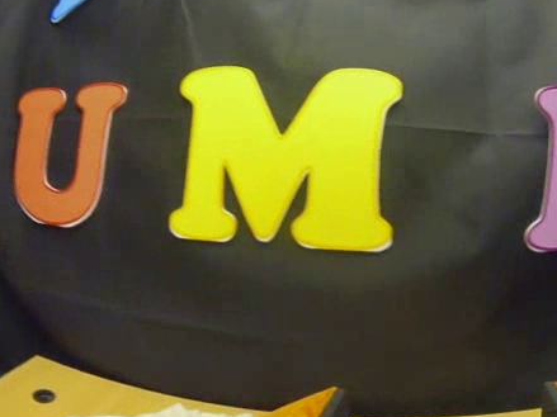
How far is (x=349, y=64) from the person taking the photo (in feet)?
1.979

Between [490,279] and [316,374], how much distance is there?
357mm

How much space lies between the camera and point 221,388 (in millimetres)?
706

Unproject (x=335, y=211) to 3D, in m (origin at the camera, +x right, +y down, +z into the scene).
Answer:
(0.087, 0.004, 0.613)

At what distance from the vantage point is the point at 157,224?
692 millimetres

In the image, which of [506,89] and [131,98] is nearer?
[506,89]

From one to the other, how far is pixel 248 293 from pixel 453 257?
34.2 centimetres

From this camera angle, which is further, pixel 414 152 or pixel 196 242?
pixel 196 242

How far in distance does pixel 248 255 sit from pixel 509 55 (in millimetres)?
572

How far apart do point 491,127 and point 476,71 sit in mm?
111

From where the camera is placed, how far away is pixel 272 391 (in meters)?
0.683

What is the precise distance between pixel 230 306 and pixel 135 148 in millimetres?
345

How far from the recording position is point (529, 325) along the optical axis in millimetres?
568

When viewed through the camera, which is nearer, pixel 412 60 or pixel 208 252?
pixel 412 60

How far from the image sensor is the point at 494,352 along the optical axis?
588 millimetres

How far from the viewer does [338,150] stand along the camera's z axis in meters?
0.605

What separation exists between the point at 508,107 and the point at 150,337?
790 millimetres

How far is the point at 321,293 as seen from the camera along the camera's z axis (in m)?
0.633

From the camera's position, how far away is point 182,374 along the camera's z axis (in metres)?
0.721

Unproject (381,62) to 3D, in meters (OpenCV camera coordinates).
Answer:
(0.147, -0.264, 0.593)

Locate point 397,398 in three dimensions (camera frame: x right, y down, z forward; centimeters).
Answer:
(18.4, 39.2, 63.7)
